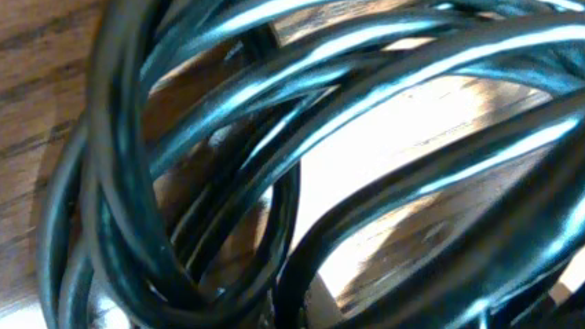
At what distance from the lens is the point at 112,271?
2.42 inches

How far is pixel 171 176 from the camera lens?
2.78 inches

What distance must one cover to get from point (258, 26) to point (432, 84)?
4.3cm

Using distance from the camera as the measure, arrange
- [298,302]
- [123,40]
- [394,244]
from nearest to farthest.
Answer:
[123,40] < [298,302] < [394,244]

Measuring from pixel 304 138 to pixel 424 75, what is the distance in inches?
0.81

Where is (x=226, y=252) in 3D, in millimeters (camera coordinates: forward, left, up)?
(86, 13, -17)

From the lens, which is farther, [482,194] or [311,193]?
[482,194]

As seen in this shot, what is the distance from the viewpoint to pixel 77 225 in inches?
2.62

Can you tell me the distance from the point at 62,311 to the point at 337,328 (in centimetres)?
4.4

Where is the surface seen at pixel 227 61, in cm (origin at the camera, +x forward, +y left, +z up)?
(6.4, 0.9, 1.5)

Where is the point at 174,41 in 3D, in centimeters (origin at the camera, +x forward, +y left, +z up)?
(5.4, 1.5, 1.5)

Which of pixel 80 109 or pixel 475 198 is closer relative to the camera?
pixel 80 109

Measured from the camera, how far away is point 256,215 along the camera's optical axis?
0.085m

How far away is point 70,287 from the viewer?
0.070 meters

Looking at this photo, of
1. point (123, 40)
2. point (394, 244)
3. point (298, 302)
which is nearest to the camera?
point (123, 40)

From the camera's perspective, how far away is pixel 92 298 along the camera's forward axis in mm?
78

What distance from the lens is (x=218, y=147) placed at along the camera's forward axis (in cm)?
7.1

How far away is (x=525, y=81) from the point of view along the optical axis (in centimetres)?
8.4

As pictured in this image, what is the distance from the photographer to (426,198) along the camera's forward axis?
11.0 cm

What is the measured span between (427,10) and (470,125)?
1.63 inches

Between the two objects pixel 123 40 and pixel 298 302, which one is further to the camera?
pixel 298 302

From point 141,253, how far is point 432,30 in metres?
0.054
